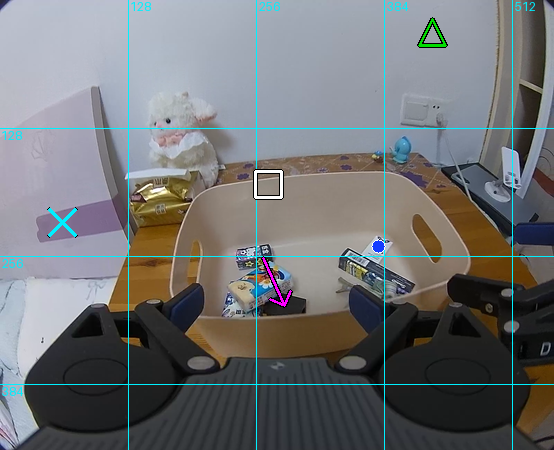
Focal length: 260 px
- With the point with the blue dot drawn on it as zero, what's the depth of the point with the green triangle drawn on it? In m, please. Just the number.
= 0.081
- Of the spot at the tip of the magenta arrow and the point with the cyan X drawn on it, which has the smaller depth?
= spot at the tip of the magenta arrow
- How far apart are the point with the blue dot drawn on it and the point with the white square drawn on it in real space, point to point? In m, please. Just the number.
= 0.187
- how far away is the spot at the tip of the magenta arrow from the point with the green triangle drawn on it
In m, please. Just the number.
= 0.753
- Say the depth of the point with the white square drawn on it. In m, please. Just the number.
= 0.340
